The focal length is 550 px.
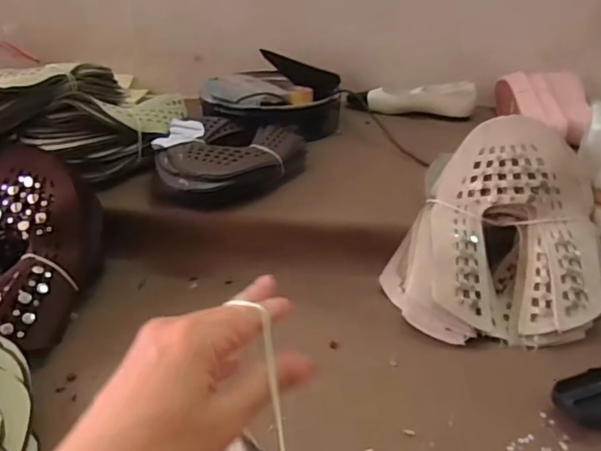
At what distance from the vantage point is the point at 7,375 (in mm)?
515

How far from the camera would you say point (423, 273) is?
0.629 metres

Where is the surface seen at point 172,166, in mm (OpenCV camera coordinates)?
(-169, -77, 718)

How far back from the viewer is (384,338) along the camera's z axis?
2.090 ft

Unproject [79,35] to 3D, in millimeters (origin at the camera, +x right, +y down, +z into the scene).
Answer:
(-477, -411, 1177)

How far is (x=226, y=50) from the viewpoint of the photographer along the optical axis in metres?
1.340

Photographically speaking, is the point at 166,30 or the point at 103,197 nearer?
the point at 103,197

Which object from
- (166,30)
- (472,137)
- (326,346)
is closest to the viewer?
(326,346)

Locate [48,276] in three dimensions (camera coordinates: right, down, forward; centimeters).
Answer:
(-28.5, 5.8, 61.1)

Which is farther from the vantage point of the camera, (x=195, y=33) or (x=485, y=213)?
(x=195, y=33)

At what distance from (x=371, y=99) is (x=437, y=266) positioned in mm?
548

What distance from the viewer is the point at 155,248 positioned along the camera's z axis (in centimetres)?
74.3

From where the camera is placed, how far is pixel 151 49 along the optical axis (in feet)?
4.117

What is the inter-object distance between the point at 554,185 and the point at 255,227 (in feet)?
1.249

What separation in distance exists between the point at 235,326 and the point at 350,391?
306mm

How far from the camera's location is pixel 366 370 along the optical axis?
1.916 ft

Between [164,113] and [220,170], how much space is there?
19.8 cm

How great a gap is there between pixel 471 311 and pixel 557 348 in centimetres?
11.2

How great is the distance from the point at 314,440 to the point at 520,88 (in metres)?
0.793

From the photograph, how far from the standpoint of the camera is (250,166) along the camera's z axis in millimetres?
759

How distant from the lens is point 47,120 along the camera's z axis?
74.0 cm

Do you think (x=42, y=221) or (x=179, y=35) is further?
(x=179, y=35)

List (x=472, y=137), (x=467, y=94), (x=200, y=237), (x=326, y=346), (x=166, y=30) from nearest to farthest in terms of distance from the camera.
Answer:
(x=326, y=346), (x=472, y=137), (x=200, y=237), (x=467, y=94), (x=166, y=30)
